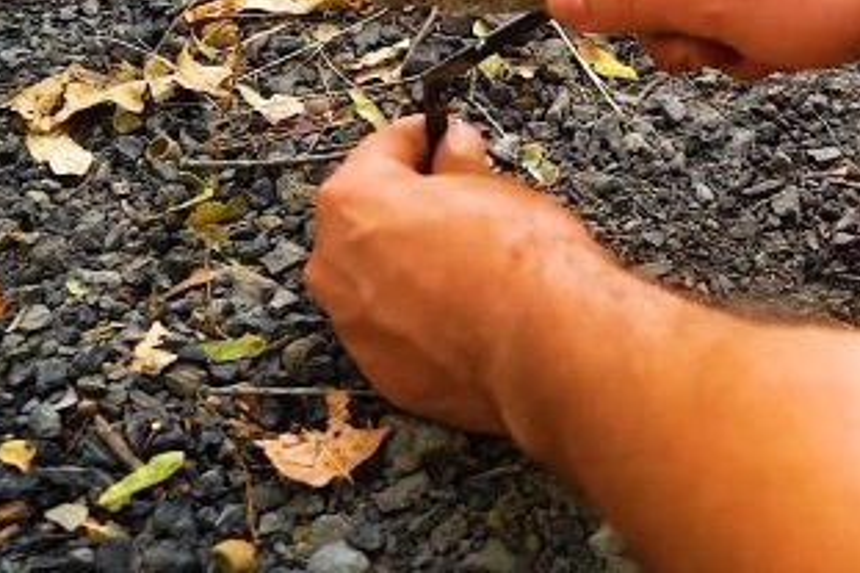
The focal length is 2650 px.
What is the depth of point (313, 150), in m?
1.146
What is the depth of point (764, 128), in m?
1.203
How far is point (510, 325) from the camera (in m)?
0.984
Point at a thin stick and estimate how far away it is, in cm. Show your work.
Pixel: (261, 161)
Endpoints: (178, 164), (349, 150)
Size in the image = √((349 - 178)² + (164 - 150)²) = 172 px
Physical size ≈ 7.3 cm
Distance = focal length × physical size / size in the image = 2650 × 7.3 / 172 = 112.5 cm
